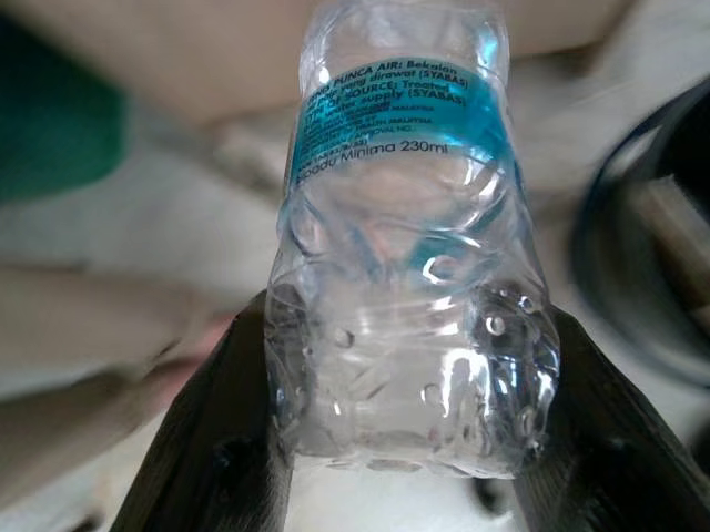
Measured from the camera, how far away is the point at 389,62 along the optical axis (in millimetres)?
88

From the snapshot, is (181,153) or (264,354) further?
(181,153)

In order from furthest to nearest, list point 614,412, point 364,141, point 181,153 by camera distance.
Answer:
point 181,153
point 364,141
point 614,412

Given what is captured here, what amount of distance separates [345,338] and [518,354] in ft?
0.085

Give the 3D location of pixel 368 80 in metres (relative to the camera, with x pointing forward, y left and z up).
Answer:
(0.087, -0.002, 0.036)

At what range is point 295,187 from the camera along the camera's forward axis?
0.086 metres

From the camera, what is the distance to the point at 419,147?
81mm

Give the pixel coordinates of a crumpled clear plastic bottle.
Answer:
(405, 278)

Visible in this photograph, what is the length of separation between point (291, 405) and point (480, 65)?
78mm

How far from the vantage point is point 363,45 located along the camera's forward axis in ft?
0.332

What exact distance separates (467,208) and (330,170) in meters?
0.026

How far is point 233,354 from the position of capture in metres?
0.072

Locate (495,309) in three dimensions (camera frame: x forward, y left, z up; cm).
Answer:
(6.9, -2.1, -0.7)

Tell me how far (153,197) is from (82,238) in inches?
6.58

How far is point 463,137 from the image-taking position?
8.2 cm

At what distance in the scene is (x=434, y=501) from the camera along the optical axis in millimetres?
665

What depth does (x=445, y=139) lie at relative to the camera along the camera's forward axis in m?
0.081

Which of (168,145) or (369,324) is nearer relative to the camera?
(369,324)
